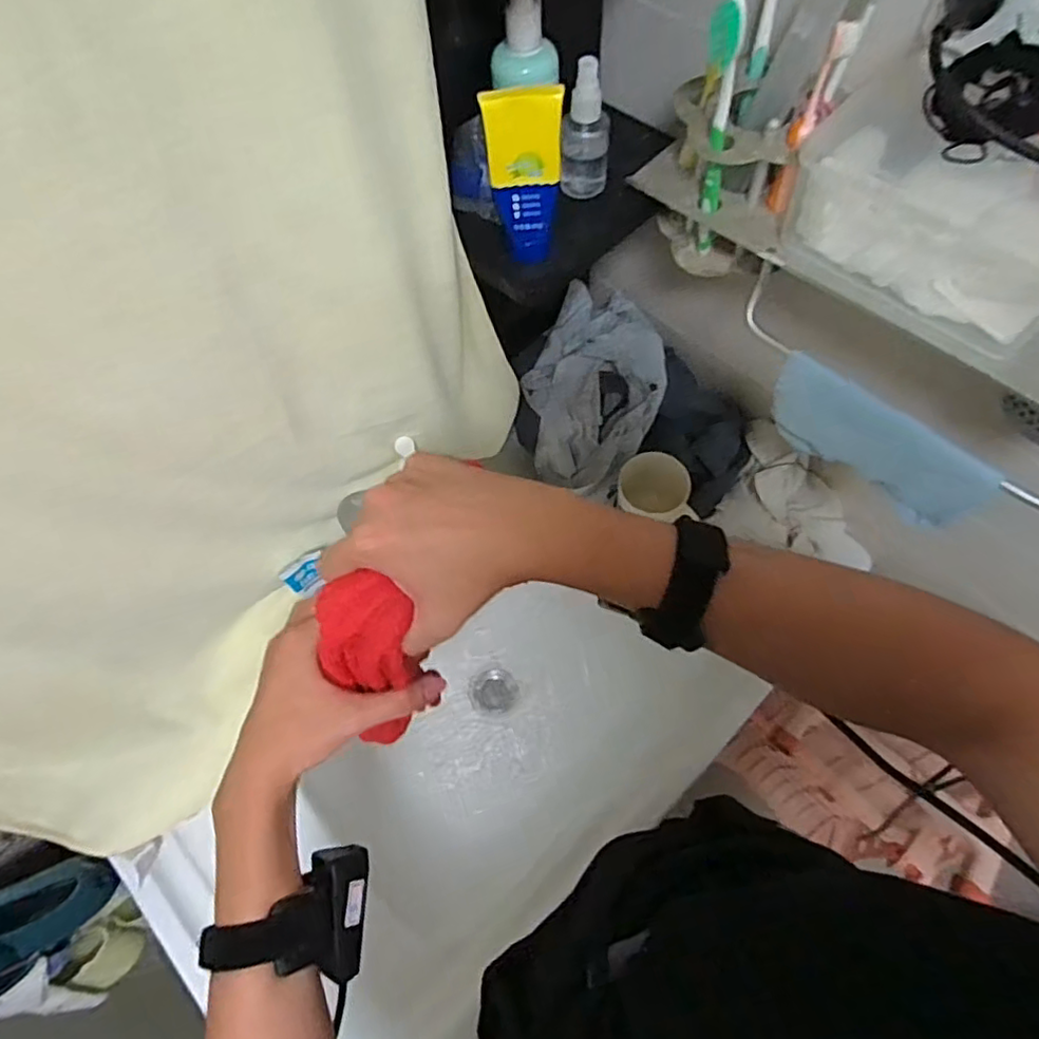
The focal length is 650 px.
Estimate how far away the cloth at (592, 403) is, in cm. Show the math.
Endpoints: (634, 304), (546, 482)
Physical span ≈ 23.7 cm
Span in the image = √((634 - 546)² + (482 - 304)²) = 199 px
Depth = focal length · physical span / span in the image = 650 · 23.7 / 199 = 77.4 cm
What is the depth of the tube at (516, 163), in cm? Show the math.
Endpoints: (520, 87), (537, 263)
Physical span ≈ 12.5 cm
Span in the image = √((537 - 520)² + (263 - 87)²) = 177 px
Depth = focal length · physical span / span in the image = 650 · 12.5 / 177 = 45.9 cm
